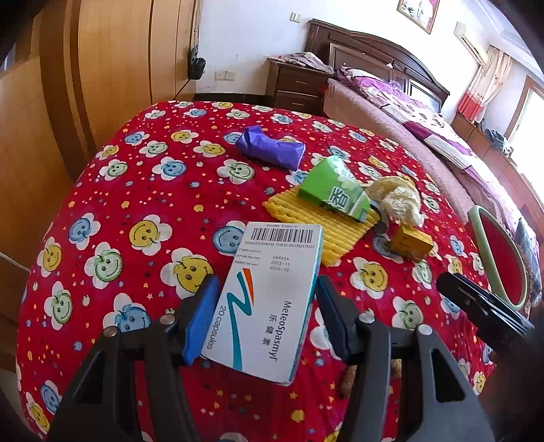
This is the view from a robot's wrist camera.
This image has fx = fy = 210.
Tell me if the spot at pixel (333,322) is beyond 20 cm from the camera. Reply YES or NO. NO.
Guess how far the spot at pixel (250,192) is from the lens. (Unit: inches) 7.8 in.
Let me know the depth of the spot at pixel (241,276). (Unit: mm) 114 mm.
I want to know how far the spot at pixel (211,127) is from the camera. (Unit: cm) 27.4 cm.
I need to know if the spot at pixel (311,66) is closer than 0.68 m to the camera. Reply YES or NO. NO.
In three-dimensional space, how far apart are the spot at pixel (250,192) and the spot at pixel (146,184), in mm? 108 mm.
